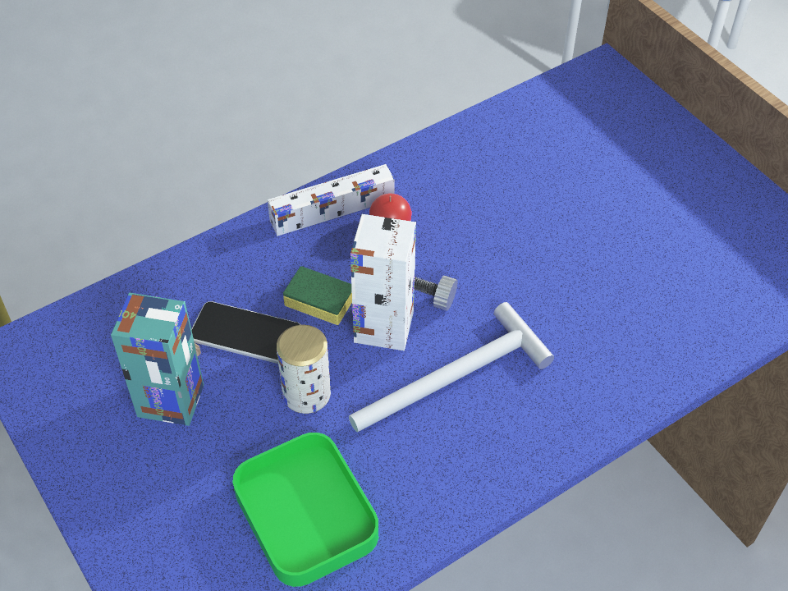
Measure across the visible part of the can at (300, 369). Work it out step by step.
True span ≈ 6.3 cm
Opposite edges: (280, 371), (328, 367)
Apparent span = √((328 - 280)² + (371 - 367)²) = 48 px
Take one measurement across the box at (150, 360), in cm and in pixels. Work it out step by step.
True span ≈ 9.8 cm
Opposite edges: (121, 367), (195, 350)
Apparent span = √((195 - 121)² + (367 - 350)²) = 76 px
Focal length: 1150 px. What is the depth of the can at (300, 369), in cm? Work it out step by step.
Depth = focal length × true span / apparent span = 1150 × 6.3 / 48 = 150.9 cm
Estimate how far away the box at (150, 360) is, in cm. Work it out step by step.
Depth = focal length × true span / apparent span = 1150 × 9.8 / 76 = 148.3 cm
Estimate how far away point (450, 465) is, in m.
1.52
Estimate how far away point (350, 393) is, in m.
1.58
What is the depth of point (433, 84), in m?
3.30
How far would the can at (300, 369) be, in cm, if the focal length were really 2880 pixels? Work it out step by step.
Depth = focal length × true span / apparent span = 2880 × 6.3 / 48 = 378.0 cm
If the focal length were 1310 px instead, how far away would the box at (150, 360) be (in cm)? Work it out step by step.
Depth = focal length × true span / apparent span = 1310 × 9.8 / 76 = 168.9 cm
